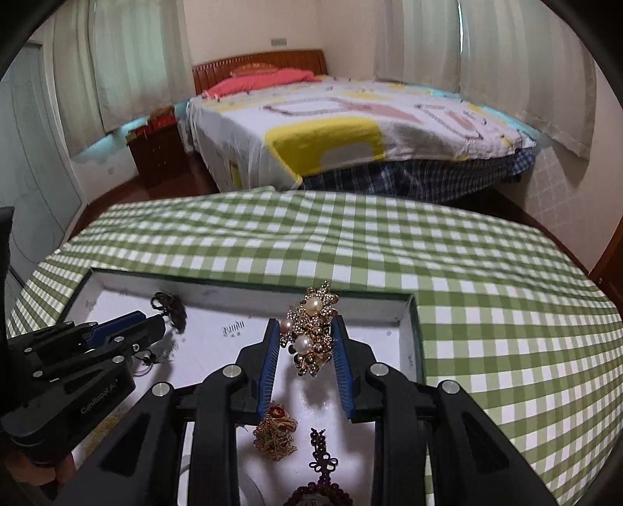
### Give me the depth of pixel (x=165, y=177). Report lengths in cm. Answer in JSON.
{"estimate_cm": 169.5}

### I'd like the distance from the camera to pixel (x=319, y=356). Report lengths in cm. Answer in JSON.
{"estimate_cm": 10.7}

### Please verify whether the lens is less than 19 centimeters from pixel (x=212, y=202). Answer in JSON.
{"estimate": false}

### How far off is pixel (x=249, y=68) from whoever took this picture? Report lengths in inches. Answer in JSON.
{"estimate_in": 56.7}

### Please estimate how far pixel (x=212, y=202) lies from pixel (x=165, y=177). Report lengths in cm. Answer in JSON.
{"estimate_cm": 186.2}

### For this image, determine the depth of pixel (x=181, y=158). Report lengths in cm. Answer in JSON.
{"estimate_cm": 167.1}

